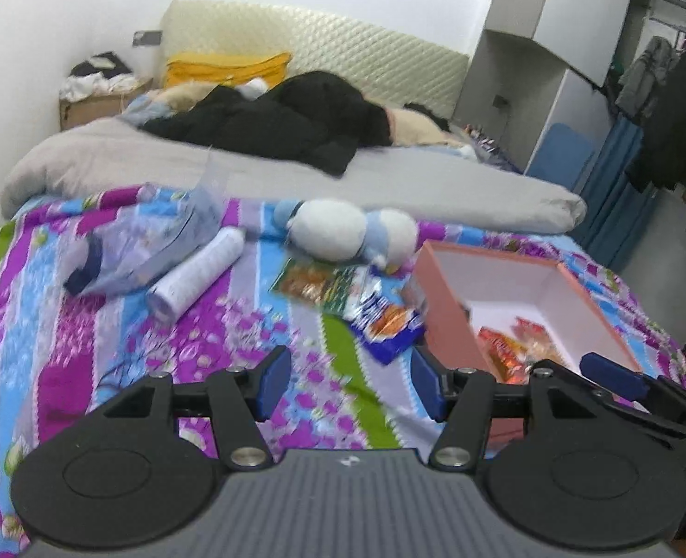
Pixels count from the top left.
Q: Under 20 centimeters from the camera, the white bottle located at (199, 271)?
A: no
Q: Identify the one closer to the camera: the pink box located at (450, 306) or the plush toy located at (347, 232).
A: the pink box
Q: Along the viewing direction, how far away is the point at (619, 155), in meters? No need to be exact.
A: ~1.83 meters
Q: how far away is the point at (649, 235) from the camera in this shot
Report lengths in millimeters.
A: ~1770 millimeters
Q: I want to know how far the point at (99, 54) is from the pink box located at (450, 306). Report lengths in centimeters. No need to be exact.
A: ~220 centimeters
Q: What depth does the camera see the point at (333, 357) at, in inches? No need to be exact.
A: ~19 inches
